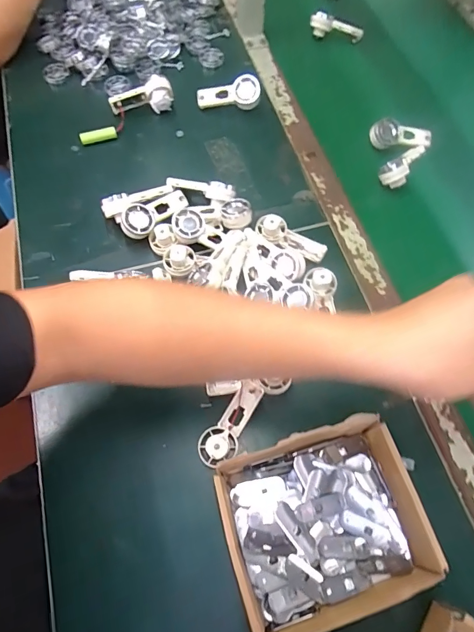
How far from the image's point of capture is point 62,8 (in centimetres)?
66.5

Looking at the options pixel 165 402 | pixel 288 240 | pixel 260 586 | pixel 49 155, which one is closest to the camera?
pixel 260 586

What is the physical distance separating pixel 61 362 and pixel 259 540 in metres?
0.24

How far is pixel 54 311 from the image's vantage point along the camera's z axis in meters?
0.27

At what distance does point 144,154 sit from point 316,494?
1.659 feet

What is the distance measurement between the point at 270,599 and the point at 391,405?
22.4cm

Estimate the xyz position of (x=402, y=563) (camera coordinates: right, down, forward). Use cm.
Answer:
(15.1, 22.7, 33.1)

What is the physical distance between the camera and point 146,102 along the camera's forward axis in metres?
0.58

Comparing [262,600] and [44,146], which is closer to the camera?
[262,600]

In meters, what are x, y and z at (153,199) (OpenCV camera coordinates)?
(-0.107, -0.146, 0.496)

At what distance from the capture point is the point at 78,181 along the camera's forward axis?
54.0cm

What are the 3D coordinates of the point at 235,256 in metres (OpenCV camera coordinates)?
(-0.001, -0.068, 0.455)

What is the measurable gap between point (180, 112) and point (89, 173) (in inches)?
6.74

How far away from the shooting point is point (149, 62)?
62.5 centimetres

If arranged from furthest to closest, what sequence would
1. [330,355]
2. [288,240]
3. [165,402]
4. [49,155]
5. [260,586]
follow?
[49,155], [288,240], [165,402], [260,586], [330,355]

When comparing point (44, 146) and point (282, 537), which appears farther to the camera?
point (44, 146)

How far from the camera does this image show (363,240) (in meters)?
0.50

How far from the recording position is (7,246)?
27.76 inches

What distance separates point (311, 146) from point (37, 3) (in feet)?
1.61

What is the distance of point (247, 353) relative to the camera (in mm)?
267

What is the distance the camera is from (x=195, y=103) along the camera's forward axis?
599 mm

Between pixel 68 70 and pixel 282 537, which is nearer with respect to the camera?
pixel 282 537

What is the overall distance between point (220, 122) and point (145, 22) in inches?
8.82
